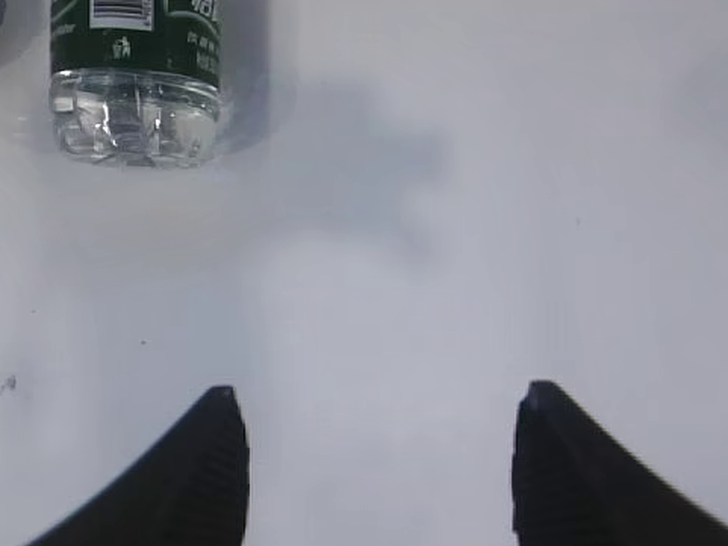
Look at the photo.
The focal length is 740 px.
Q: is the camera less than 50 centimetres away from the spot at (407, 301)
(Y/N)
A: Y
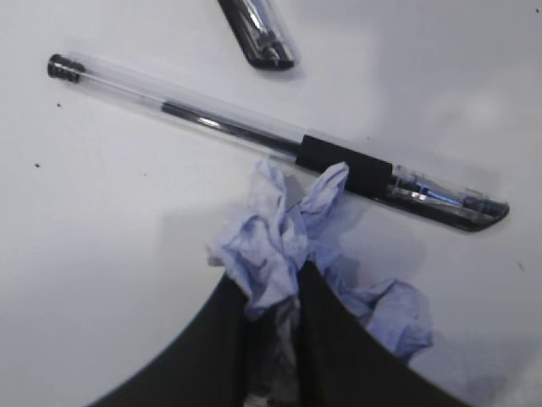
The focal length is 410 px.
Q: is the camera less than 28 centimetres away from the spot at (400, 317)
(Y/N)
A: Y
